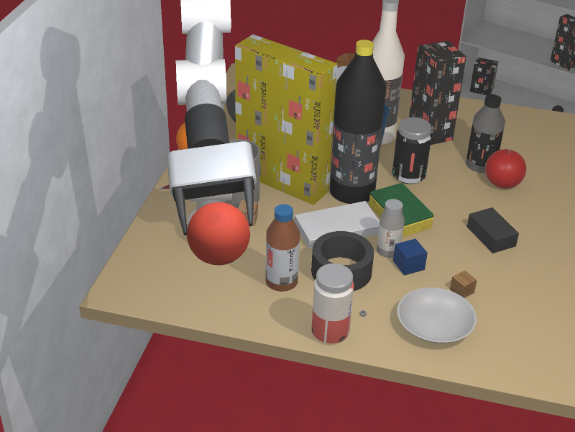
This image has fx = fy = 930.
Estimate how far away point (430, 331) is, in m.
1.48
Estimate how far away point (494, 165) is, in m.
1.77
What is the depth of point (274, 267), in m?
1.52
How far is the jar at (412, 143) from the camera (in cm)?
176.3
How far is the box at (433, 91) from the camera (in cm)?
190.0
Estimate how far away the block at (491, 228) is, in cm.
167.4
